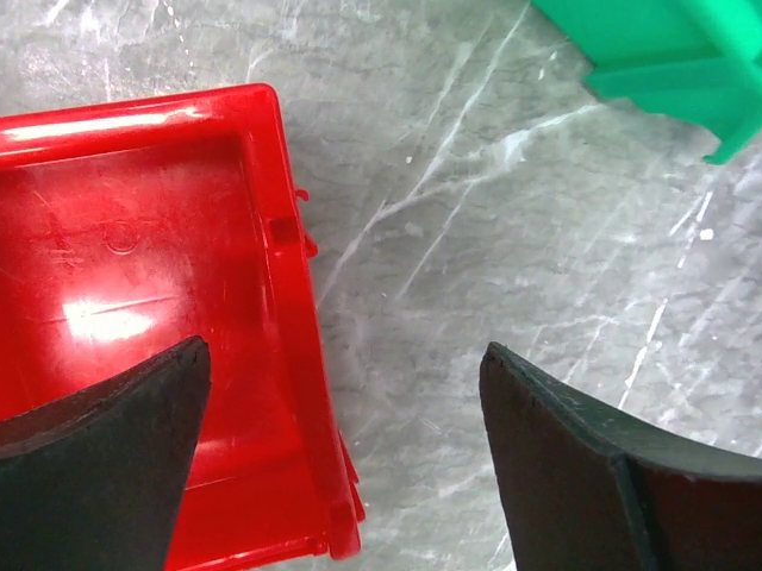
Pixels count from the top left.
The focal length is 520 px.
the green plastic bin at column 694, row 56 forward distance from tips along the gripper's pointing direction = 8.2 centimetres.
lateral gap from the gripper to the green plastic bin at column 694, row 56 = Right 11.1 centimetres.
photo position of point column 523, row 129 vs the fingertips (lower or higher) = Higher.
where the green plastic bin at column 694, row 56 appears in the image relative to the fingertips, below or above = Above.
